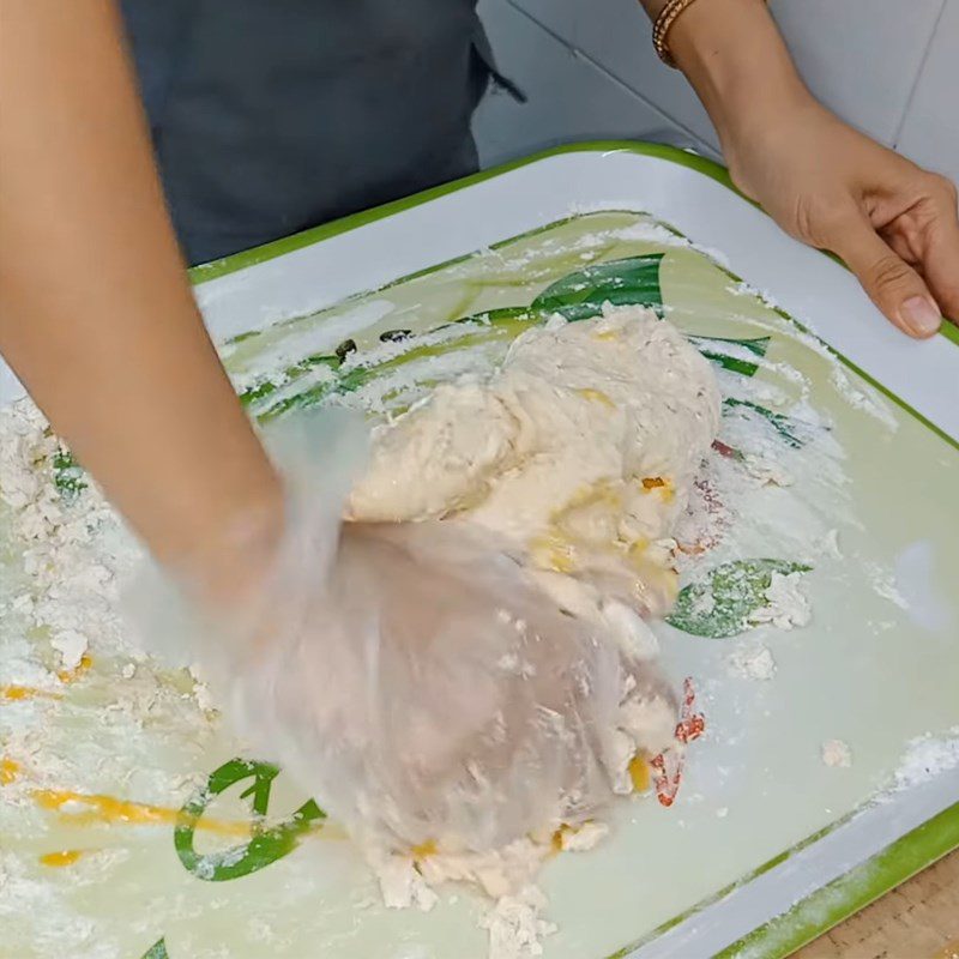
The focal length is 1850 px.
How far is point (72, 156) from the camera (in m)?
0.582
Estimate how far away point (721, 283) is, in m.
0.952
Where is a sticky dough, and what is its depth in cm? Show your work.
Position in the image: (561, 453)
Endpoints: (353, 493), (716, 428)
Span in the image = √((716 - 353)² + (493 - 428)²) = 369 px
Actual span ≈ 16.0 cm
Distance = focal length × actual span / span in the image = 1850 × 16.0 / 369 = 80.2 cm
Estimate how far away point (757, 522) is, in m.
0.836
